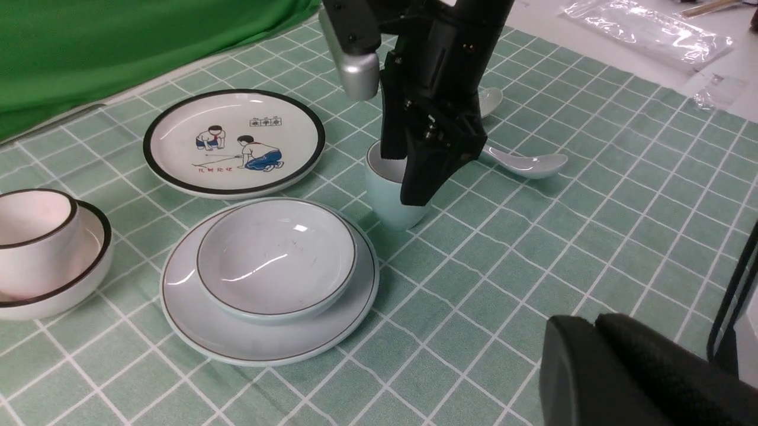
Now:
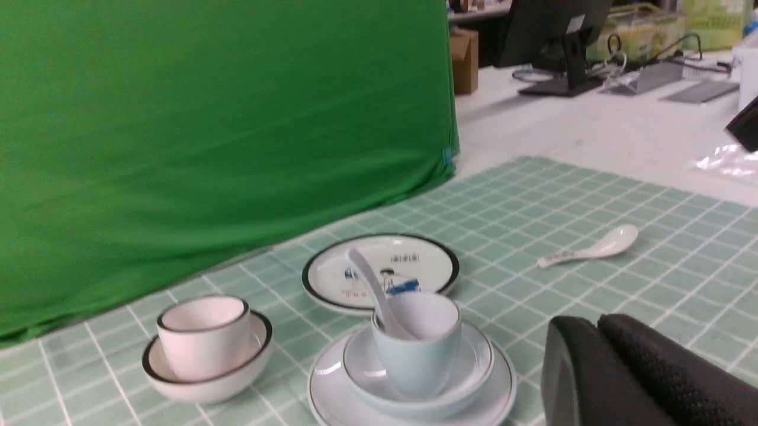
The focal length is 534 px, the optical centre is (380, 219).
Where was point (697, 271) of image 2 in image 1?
[552, 139]
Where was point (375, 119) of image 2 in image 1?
out of view
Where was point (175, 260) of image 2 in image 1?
out of view
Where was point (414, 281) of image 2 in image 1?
[277, 153]
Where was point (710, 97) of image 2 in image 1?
out of view
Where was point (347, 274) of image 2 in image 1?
[199, 144]
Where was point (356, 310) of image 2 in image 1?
[211, 193]
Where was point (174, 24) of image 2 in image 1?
out of view
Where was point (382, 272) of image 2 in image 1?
[240, 140]
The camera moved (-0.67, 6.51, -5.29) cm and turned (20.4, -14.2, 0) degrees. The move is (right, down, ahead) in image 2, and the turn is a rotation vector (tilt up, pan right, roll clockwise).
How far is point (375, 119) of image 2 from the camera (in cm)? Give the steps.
Same point in image 1: out of view, so can't triangulate
Depth by eye ~ 83.4 cm
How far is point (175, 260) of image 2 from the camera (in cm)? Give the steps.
Same point in image 1: out of view, so can't triangulate
Depth by eye ~ 69.1 cm
